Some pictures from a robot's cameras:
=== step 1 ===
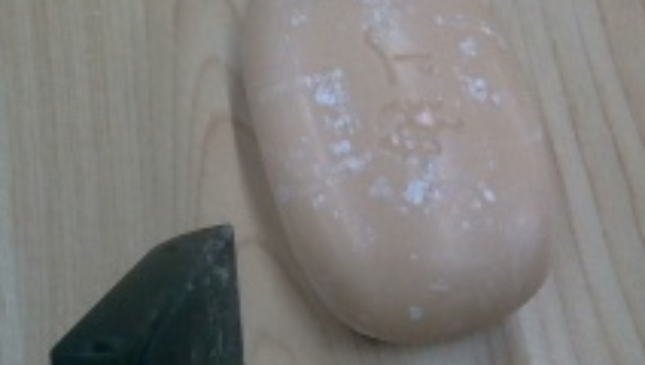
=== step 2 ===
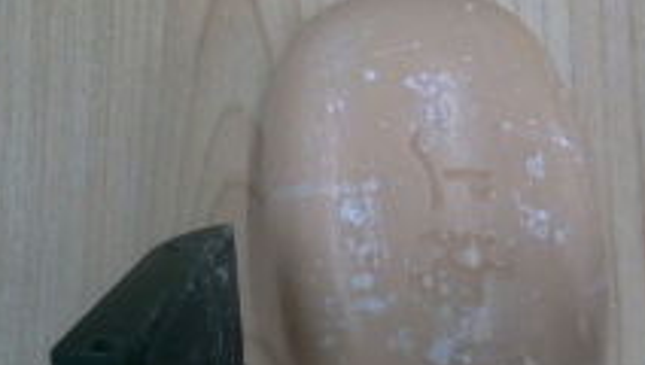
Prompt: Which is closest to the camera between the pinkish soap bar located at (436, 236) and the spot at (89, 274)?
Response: The pinkish soap bar located at (436, 236).

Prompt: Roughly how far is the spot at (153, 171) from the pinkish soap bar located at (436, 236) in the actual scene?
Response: 5.9 cm.

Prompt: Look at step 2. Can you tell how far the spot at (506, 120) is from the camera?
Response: 10.7 cm.

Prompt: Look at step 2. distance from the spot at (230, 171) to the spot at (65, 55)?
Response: 3.9 cm.

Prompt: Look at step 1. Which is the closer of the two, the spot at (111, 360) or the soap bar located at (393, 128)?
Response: The spot at (111, 360).

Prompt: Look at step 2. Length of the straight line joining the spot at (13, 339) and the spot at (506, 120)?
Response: 9.6 cm.

